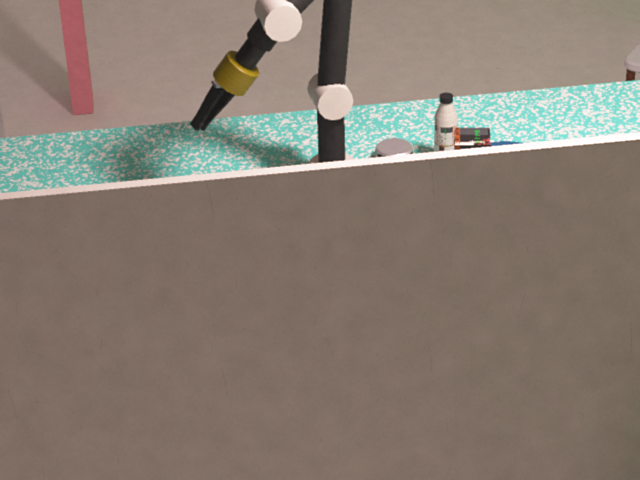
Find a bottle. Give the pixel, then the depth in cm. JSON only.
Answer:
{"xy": [445, 124], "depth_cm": 337.8}

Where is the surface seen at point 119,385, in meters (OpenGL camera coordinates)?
(-0.342, -0.248, -2.657)

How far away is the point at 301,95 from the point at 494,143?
7.610 ft

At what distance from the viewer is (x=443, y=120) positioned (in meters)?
3.374

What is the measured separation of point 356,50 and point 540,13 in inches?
31.73

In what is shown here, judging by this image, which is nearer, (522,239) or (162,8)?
(522,239)

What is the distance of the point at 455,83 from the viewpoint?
18.958ft

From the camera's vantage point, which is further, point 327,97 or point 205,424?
point 327,97

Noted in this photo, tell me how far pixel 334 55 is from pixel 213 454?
3.018 feet

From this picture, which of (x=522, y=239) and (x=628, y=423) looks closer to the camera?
(x=522, y=239)

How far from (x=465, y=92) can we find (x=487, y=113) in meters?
2.096

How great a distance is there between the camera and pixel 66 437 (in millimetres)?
2700

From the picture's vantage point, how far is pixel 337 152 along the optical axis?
3.353 meters

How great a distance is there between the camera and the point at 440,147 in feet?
11.193

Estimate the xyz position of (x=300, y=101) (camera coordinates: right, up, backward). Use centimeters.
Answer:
(-7.1, 50.6, -569.2)

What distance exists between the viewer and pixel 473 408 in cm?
279.3

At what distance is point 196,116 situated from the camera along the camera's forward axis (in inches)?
127.49

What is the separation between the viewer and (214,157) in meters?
3.497
